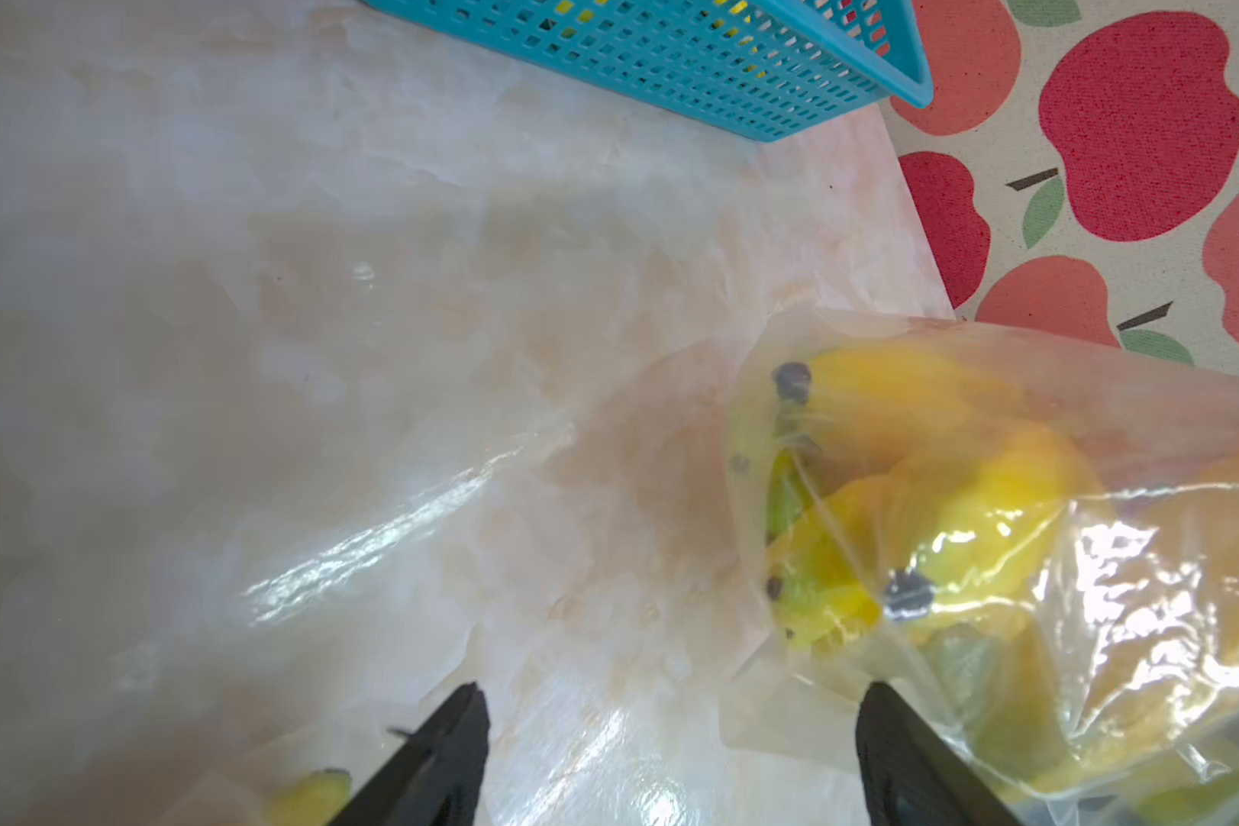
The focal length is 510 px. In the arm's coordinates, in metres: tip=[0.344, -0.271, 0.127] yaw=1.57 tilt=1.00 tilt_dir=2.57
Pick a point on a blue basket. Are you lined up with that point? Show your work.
Blue basket: at (760, 52)
Going straight down, the gripper lands at: (463, 657)
Error right in the image ≈ 0.090 m
Error up in the image ≈ 0.267 m
Image right, in the arm's axes = (cos(yaw), sin(yaw)) = (cos(1.57), sin(1.57)) = (0.001, 1.000)
Image up, in the arm's axes = (-sin(yaw), cos(yaw)) = (-1.000, 0.001)
Move = error right × image right + error up × image up = 0.090 × (0.001, 1.000) + 0.267 × (-1.000, 0.001) = (-0.267, 0.090) m
Goal = tip + move = (0.344, -0.271) + (-0.267, 0.090) = (0.077, -0.181) m
Distance to move = √((-0.267)² + 0.090²) = 0.282 m
Lined up (within 0.02 m)? 0.282 ≥ 0.02, so no
